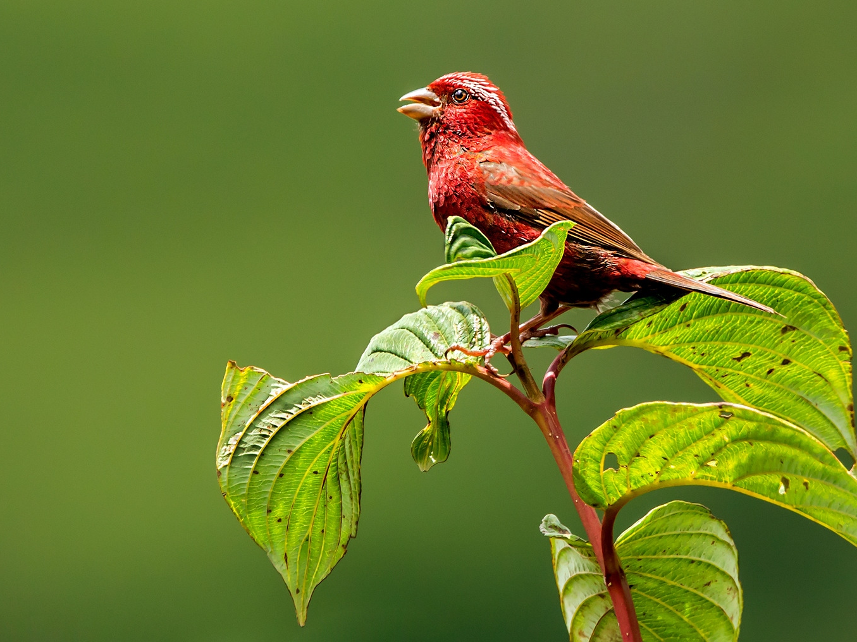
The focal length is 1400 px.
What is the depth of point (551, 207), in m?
0.498
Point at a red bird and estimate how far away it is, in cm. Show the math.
Pixel: (527, 196)
Edge pixels: (403, 98), (775, 312)
Apparent size = √((775 - 403)² + (312 - 98)²) = 429 px
Actual size ≈ 15.4 cm
Depth = focal length · actual size / apparent size = 1400 · 15.4 / 429 = 50.3 cm
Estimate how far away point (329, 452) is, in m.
0.409
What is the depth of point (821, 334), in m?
0.418
